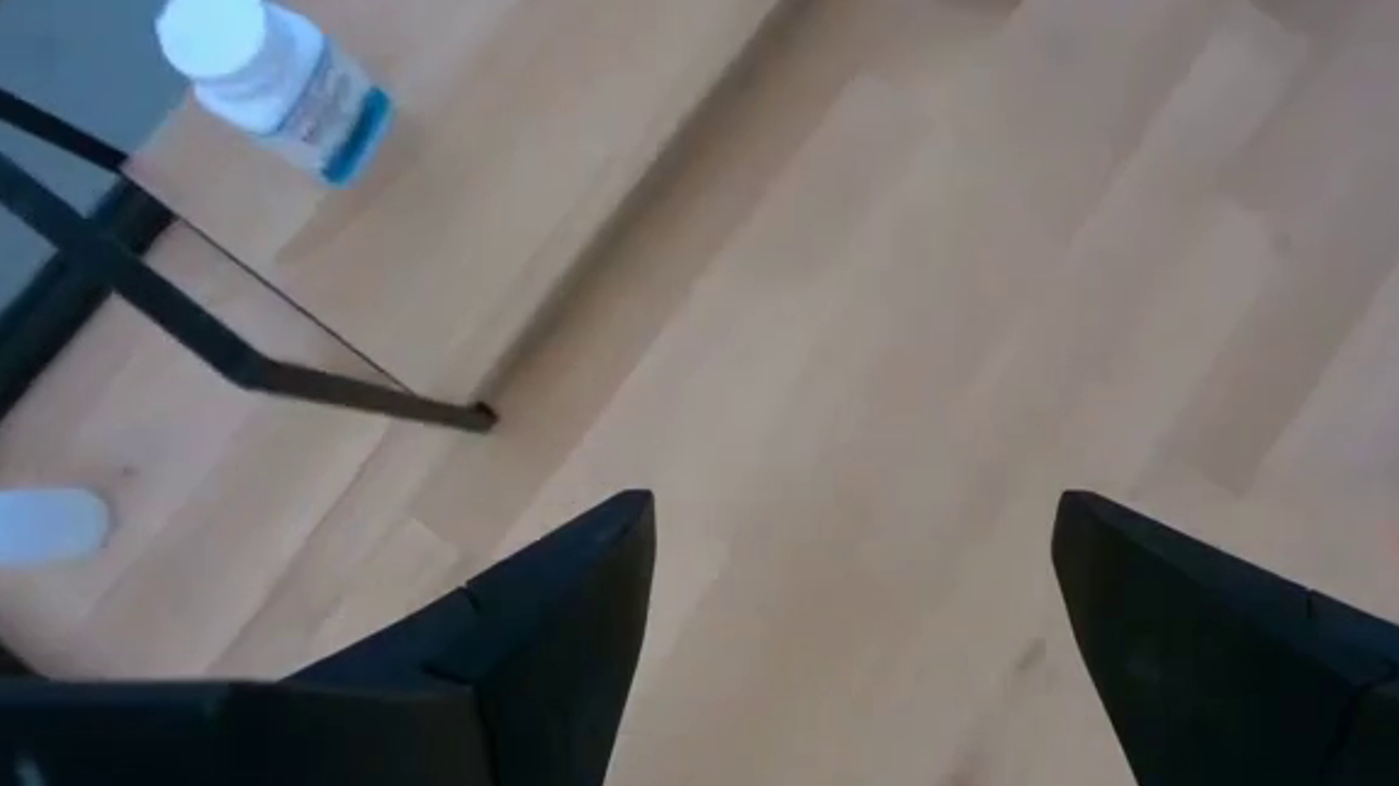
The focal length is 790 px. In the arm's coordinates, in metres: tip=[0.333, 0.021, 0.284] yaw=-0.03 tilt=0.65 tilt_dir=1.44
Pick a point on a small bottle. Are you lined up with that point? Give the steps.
Small bottle: at (278, 81)
Where the gripper would land, going straight down: (759, 614)
Gap right in the image ≈ -0.191 m
Gap up in the image ≈ 0.190 m
Image right, in the arm's axes = (cos(yaw), sin(yaw)) = (cos(-0.03), sin(-0.03)) = (1.000, -0.030)
Image up, in the arm's axes = (-sin(yaw), cos(yaw)) = (0.030, 1.000)
Move = gap right * image right + gap up * image up = -0.191 * (1.000, -0.030) + 0.190 * (0.030, 1.000) = (-0.185, 0.196) m
New position = tip + move = (0.333, 0.021) + (-0.185, 0.196) = (0.148, 0.217) m
Distance to move = sqrt((-0.185)^2 + 0.196^2) = 0.270 m
Lined up (within 0.02 m)? 0.270 >= 0.02, so no
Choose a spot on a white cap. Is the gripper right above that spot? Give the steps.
White cap: at (215, 20)
Where the gripper would land, going straight down: (759, 614)
Gap right in the image ≈ -0.207 m
Gap up in the image ≈ 0.203 m
Image right, in the arm's axes = (cos(yaw), sin(yaw)) = (cos(-0.03), sin(-0.03)) = (1.000, -0.030)
Image up, in the arm's axes = (-sin(yaw), cos(yaw)) = (0.030, 1.000)
Move = gap right * image right + gap up * image up = -0.207 * (1.000, -0.030) + 0.203 * (0.030, 1.000) = (-0.201, 0.209) m
New position = tip + move = (0.333, 0.021) + (-0.201, 0.209) = (0.132, 0.230) m
Distance to move = sqrt((-0.201)^2 + 0.209^2) = 0.290 m
Lined up (within 0.02 m)? 0.290 >= 0.02, so no
